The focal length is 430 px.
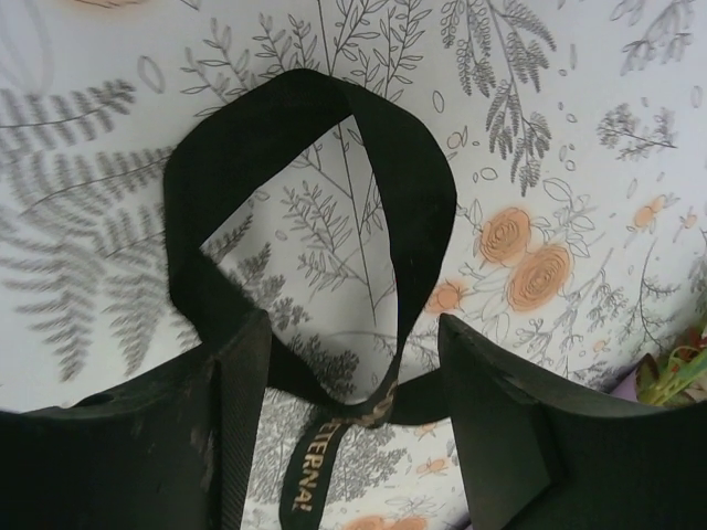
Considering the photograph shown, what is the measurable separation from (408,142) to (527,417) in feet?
0.340

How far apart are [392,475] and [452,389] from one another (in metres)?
0.171

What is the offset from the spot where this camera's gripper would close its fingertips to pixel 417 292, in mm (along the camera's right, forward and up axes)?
(27, 31, 8)

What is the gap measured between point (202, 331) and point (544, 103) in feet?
0.508

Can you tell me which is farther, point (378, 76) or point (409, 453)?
point (409, 453)

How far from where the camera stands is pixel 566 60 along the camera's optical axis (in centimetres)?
15.9

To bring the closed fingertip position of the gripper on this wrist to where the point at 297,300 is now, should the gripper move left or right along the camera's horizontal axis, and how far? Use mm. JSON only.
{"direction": "left", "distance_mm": 22}

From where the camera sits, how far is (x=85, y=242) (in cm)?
13.2

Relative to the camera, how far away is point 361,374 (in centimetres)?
20.8

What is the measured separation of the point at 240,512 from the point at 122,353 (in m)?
0.076

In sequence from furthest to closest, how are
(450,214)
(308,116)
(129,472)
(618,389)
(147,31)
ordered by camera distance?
(618,389)
(450,214)
(308,116)
(147,31)
(129,472)

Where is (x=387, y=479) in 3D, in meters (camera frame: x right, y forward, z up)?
(0.023, 0.267, -0.133)

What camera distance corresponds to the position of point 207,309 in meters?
0.153

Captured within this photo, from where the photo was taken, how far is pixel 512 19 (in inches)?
5.64

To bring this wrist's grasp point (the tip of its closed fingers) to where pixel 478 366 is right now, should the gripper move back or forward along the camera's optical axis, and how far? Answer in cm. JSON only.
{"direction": "back", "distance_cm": 5.3}

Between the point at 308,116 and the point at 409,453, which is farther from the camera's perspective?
the point at 409,453

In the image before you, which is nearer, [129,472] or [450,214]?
[129,472]

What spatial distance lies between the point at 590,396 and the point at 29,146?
14.4 cm

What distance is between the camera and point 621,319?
10.58 inches

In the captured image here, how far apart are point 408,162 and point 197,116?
2.78 inches

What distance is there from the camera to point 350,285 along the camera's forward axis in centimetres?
17.7

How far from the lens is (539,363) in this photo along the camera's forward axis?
0.855 feet

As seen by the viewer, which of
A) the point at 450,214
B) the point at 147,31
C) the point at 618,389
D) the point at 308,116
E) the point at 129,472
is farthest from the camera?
the point at 618,389

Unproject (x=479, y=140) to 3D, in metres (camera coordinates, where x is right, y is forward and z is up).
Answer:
(0.049, 0.163, 0.047)

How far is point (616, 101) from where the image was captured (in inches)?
6.96

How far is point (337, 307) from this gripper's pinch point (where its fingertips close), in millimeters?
32

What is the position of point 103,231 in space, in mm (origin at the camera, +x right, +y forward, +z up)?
(-76, 132, 11)
